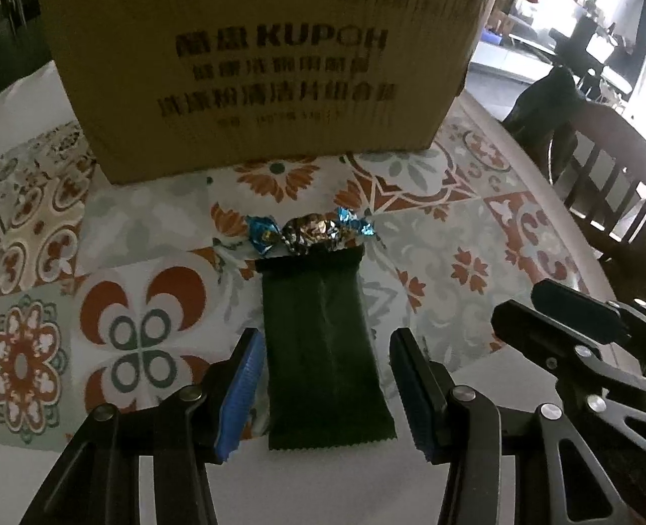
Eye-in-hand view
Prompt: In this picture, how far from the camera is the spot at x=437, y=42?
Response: 127 mm.

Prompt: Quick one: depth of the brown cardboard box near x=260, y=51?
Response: 119 mm.

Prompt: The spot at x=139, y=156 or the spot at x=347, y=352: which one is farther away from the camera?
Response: The spot at x=139, y=156.

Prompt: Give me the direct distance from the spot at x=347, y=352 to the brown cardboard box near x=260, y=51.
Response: 145 mm.

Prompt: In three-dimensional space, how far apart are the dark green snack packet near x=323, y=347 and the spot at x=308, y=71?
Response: 135 mm.

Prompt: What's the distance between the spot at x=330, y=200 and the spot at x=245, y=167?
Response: 60 mm.

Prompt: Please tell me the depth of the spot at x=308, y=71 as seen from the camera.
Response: 136 mm.

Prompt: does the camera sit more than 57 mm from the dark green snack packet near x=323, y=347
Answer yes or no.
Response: Yes.

